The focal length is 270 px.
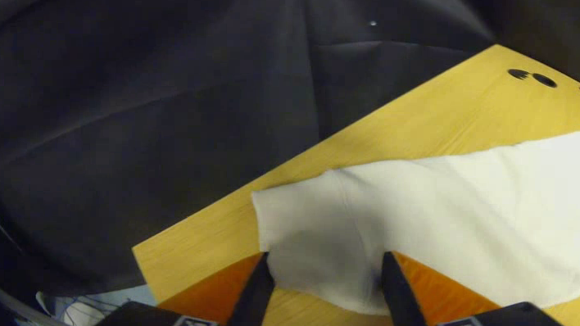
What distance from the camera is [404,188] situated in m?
0.176

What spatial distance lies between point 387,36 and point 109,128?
660mm

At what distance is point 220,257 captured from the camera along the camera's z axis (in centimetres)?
16.0

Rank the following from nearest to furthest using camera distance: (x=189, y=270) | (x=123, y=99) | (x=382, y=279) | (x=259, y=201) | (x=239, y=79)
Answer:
(x=382, y=279) < (x=189, y=270) < (x=259, y=201) < (x=123, y=99) < (x=239, y=79)

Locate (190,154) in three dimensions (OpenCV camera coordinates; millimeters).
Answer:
(-227, -20, 567)

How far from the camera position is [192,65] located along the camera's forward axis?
462 millimetres

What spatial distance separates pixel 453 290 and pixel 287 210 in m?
0.119

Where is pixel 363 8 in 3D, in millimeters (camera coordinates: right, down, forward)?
(154, -401, 485)

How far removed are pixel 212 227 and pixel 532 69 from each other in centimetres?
62.6

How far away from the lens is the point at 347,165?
0.215 metres

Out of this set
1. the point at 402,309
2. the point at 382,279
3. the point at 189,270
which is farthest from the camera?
the point at 189,270

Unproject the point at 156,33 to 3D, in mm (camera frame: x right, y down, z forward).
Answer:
(-264, -265, 392)

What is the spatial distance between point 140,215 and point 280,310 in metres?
0.584

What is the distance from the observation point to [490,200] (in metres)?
0.159

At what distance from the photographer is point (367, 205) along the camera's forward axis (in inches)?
6.76

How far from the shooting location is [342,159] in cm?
22.3

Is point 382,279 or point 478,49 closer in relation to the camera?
point 382,279

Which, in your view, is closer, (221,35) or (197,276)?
(197,276)

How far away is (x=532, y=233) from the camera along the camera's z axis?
4.97 inches

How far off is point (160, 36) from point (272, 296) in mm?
500

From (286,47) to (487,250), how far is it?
1.810 ft

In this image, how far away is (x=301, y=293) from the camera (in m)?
0.139
